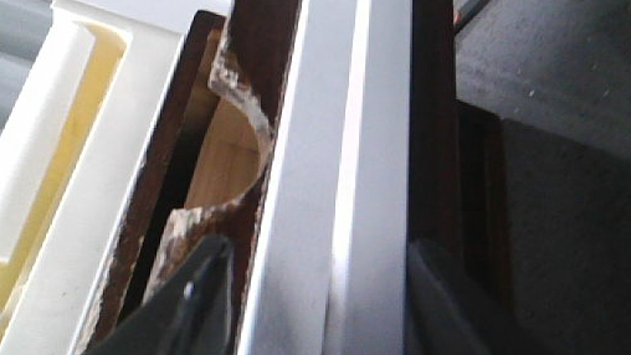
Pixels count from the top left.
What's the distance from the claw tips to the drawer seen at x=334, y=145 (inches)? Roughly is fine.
1 inch
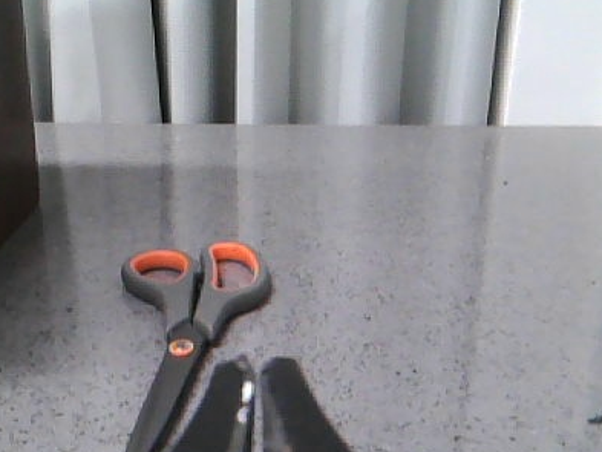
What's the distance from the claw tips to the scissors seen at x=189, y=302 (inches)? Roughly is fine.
10 inches
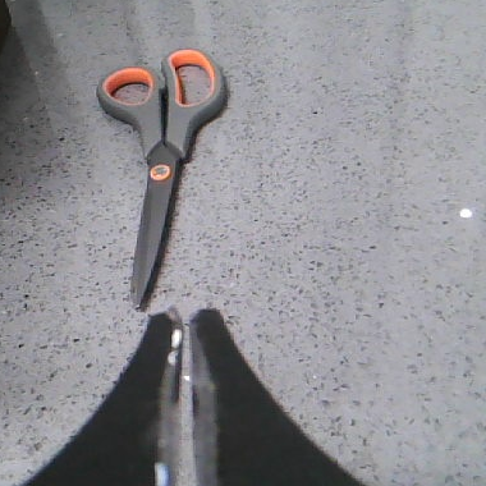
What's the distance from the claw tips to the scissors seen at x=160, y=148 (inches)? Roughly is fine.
9 inches
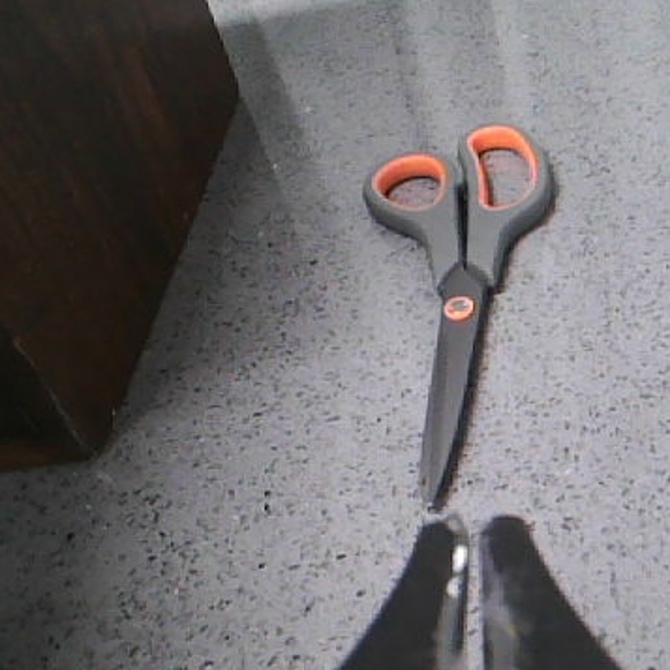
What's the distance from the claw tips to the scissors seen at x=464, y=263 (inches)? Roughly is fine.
9 inches
